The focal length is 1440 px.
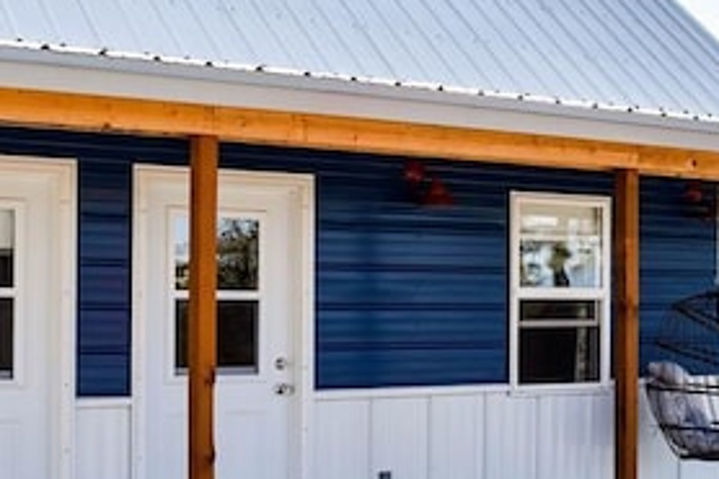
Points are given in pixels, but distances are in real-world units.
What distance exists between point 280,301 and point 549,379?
183 centimetres

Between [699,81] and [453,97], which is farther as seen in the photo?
[699,81]

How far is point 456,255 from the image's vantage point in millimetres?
7586

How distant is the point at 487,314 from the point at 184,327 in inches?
72.3

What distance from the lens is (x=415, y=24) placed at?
7.80 metres

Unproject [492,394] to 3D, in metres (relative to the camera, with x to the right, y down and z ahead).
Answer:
(0.70, 0.82, 7.74)

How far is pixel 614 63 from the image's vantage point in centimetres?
850

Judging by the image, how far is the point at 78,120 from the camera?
16.5ft

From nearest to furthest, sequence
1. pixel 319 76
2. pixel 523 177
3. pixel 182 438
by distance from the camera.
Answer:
1. pixel 319 76
2. pixel 182 438
3. pixel 523 177

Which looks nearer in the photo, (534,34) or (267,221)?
(267,221)

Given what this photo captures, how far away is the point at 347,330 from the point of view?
715 cm

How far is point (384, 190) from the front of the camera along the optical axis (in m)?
7.28

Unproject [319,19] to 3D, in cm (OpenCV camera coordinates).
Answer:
(-21, -113, 740)

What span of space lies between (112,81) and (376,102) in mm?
1140

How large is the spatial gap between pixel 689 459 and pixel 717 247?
1253 millimetres

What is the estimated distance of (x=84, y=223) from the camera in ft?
20.7

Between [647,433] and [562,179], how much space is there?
1.58 meters

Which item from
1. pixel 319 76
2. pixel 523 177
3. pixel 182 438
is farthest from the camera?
pixel 523 177

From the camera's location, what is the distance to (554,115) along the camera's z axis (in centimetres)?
616

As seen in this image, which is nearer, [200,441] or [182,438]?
[200,441]

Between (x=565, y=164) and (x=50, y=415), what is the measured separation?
8.26 feet

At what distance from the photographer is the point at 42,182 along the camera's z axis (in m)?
6.26

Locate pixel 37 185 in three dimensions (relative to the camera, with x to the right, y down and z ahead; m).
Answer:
(-1.42, -0.24, 6.25)
